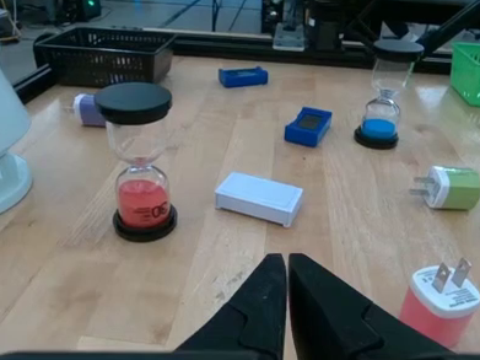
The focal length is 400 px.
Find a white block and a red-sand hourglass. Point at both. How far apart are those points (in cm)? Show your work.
White block: at (255, 197), depth: about 29.7 cm
Red-sand hourglass: at (133, 102), depth: about 22.9 cm
Gap across the image: about 9.1 cm
Depth gap = 29.7 - 22.9 = 6.8 cm
Distance = sqrt(gap across the image^2 + depth gap^2) = sqrt(9.1^2 + 6.8^2) = 11.4 cm
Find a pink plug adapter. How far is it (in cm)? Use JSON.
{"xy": [441, 305], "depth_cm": 19.4}
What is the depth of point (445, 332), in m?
0.20
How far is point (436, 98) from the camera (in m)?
0.53
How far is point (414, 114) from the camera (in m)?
0.48
